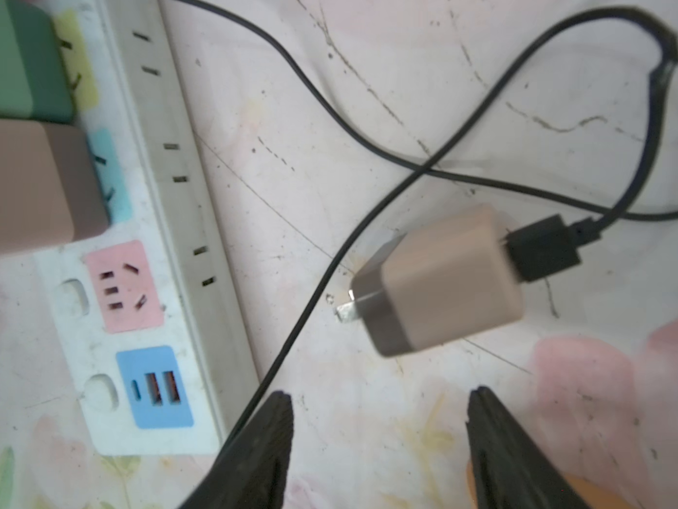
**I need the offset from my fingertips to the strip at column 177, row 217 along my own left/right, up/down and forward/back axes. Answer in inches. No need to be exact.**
left: 3, up: 1, forward: 2

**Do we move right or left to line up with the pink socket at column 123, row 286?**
left

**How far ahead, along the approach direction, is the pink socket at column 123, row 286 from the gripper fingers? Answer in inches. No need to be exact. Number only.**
2

